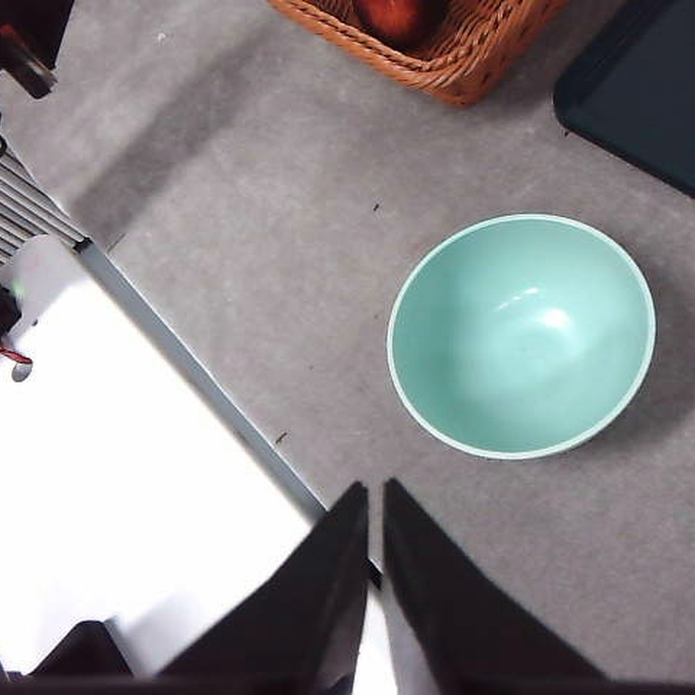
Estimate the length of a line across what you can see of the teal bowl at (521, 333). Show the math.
True size ≈ 12.1 cm
Opposite edges: (387, 337), (655, 337)
Size in the image = 655 - 387 = 268 px
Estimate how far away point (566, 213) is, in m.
0.367
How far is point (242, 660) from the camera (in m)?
0.069
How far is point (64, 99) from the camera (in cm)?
57.9
